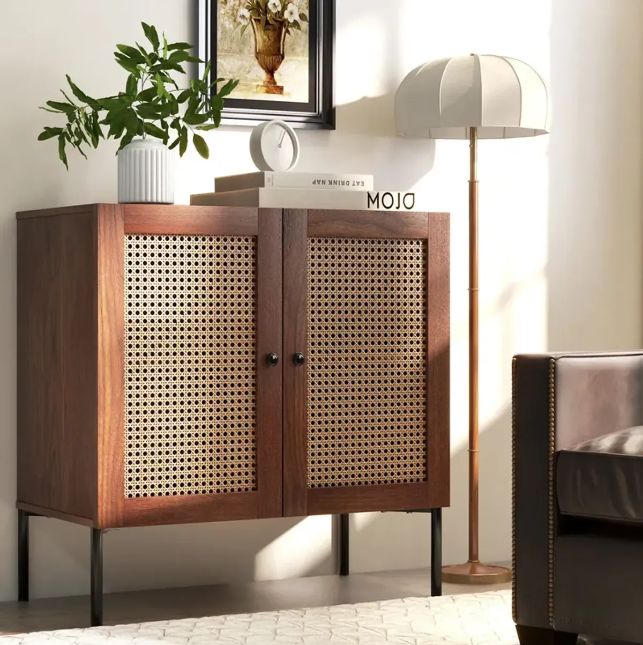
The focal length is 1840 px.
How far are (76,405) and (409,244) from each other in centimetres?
94

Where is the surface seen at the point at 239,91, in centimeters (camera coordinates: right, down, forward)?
(-22, -62, 493)

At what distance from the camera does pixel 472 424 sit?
506 cm

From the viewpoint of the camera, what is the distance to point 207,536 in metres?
4.90

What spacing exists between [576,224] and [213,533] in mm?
1610

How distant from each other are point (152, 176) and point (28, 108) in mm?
530

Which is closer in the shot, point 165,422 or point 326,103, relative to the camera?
point 165,422

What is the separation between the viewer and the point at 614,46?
5.80 metres

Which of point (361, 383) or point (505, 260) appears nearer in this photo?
point (361, 383)

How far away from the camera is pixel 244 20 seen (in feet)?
16.2

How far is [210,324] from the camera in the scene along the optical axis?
4203 mm

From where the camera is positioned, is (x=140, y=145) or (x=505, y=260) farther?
(x=505, y=260)

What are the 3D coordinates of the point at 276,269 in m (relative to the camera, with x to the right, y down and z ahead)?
(-0.11, -0.12, 4.28)

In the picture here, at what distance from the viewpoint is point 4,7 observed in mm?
4530

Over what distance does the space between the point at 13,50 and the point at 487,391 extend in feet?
5.90

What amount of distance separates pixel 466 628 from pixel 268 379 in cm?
74

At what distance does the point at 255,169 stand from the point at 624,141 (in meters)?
1.42

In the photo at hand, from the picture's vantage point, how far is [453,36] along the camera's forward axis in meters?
5.40

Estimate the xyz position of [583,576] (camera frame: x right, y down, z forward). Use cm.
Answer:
(51, 49, 358)

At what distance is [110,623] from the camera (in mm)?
4226

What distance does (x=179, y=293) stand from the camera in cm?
415
